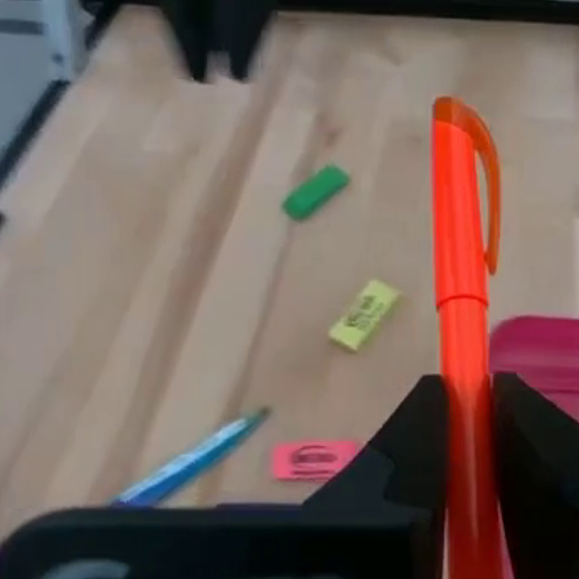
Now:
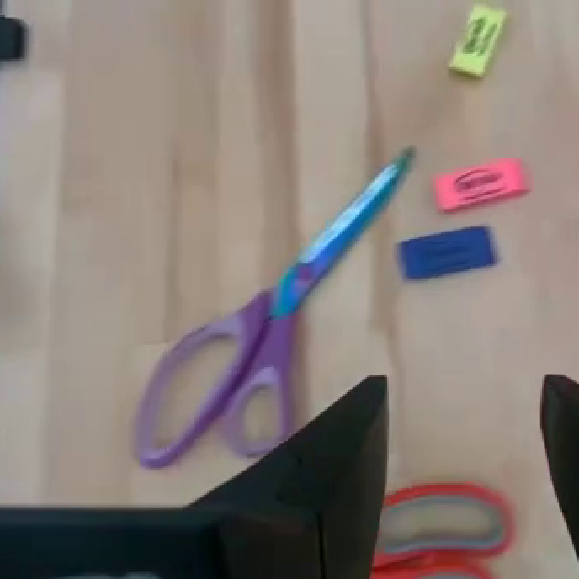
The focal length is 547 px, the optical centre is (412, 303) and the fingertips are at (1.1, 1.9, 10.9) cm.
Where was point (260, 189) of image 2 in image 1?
[122, 411]
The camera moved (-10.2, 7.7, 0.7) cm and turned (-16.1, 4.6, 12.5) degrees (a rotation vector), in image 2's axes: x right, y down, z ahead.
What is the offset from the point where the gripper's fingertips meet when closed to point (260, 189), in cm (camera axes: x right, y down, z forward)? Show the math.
Match in image 1: (122, 411)
Lens distortion: small
Without the rotation = (122, 411) rotated by (16.1, -4.6, -12.5) degrees = (88, 324)
Shift in x = 88 - 260 = -172 px
Pixels from centre = 88 - 412 = -324 px
Depth = (focal length * move right - pixels from centre * move ahead) / shift = (547 * (-10.2) - (-324) * 0.7) / (-172) = (-5579.4 - (-226.8)) / (-172) = -5352.6 / (-172) = 31.1 cm
Right of the camera = (x - centre x) * depth / focal length = (260 - 412) * 31.1 / 547 = -8.6 cm
Down from the camera = (y - centre y) * depth / focal length = (189 - 303) * 31.1 / 547 = -6.5 cm
Offset = (right, down, depth) - fingertips = (-8.6, -6.5, 31.1) - (1.1, 1.9, 10.9) = (-9.7, -8.4, 20.2) cm
Between the fingers? no
